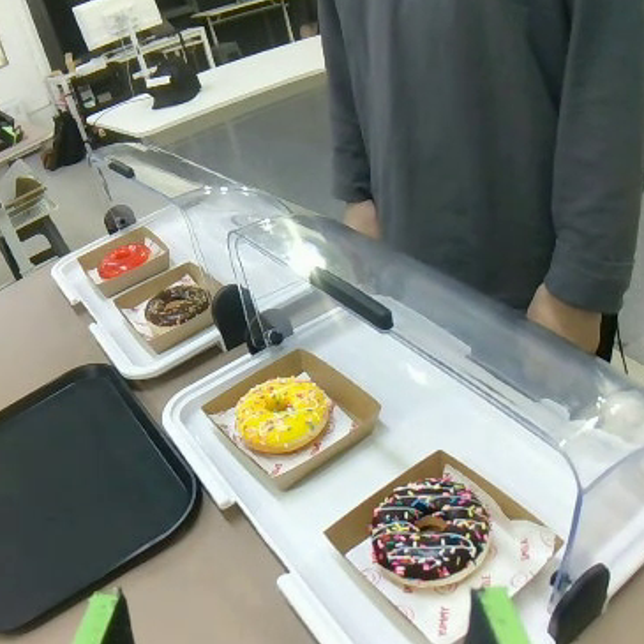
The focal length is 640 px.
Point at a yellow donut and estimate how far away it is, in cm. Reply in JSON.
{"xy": [283, 411], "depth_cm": 60.4}
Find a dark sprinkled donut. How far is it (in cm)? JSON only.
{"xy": [433, 524], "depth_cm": 45.9}
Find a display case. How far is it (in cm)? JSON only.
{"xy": [609, 433], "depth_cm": 33.0}
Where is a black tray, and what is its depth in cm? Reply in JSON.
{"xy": [67, 482], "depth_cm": 65.4}
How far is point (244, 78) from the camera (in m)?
1.89
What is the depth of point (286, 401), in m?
0.61
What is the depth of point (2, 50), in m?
5.09
